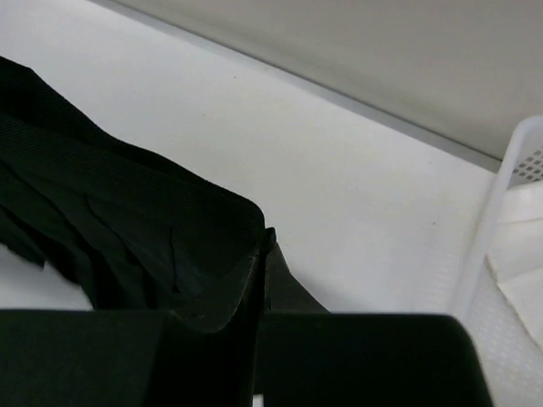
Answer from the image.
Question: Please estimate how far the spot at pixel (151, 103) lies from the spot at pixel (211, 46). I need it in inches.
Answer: About 5.3 inches, straight-line.

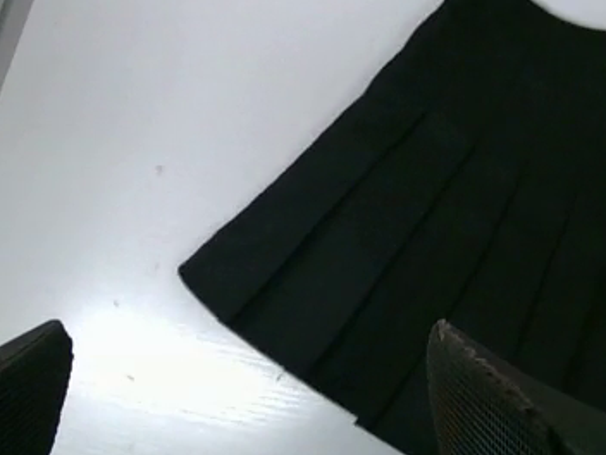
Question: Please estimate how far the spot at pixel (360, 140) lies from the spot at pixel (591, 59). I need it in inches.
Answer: About 8.3 inches, straight-line.

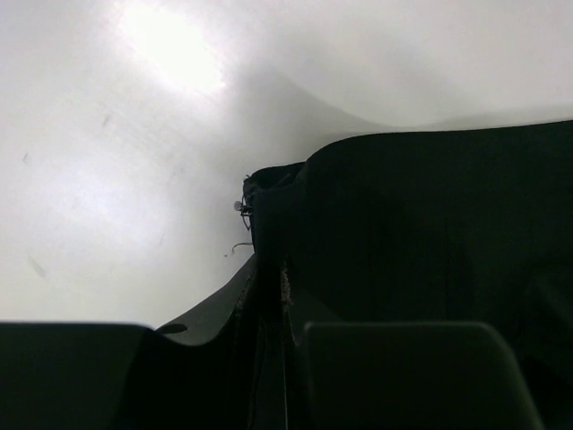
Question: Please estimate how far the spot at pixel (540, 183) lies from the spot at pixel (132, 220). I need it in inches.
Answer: About 8.1 inches, straight-line.

